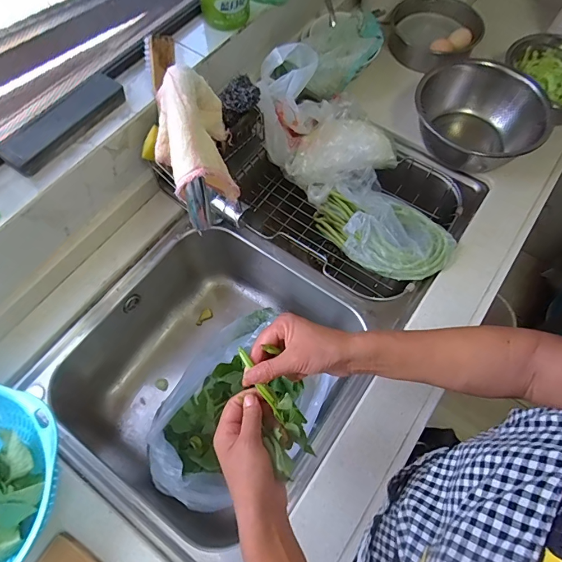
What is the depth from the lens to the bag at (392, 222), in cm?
74.1
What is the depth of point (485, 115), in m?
0.728
